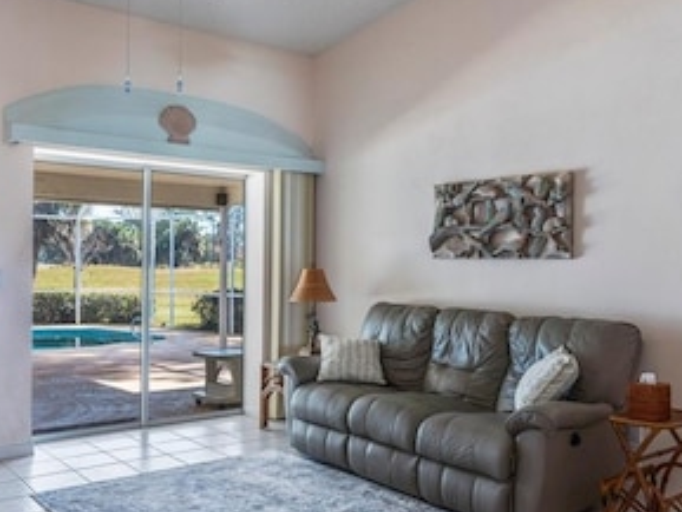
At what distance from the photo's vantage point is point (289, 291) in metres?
5.88

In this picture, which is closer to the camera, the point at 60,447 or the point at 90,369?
the point at 60,447

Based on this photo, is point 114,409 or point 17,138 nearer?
point 17,138

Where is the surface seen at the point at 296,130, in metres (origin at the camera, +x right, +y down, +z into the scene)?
(-0.41, -1.08, 6.15)

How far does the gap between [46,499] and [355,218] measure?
10.4 ft

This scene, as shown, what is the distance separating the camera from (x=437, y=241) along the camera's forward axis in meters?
5.07

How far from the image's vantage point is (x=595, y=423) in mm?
3641

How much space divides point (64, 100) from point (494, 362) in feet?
11.1

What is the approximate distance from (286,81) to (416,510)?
385 cm

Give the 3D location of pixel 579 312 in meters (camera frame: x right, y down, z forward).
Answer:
(1.42, 0.35, 4.31)

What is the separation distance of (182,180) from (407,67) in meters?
2.02

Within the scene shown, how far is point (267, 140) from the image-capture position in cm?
584

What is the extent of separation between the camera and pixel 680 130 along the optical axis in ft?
12.8

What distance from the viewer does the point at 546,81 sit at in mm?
4528

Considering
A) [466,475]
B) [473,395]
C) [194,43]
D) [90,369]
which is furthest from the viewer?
[90,369]

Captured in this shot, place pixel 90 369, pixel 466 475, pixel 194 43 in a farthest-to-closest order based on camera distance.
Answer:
pixel 90 369
pixel 194 43
pixel 466 475

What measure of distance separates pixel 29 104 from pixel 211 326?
7.96ft

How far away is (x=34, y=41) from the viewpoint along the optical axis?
4.76 m

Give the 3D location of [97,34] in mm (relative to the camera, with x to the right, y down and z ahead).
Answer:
(-1780, -1605, 5052)

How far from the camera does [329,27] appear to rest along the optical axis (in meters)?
5.77

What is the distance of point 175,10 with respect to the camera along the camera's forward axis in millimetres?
5197

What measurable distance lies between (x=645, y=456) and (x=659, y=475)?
1.76ft

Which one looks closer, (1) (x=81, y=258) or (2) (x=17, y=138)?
(2) (x=17, y=138)
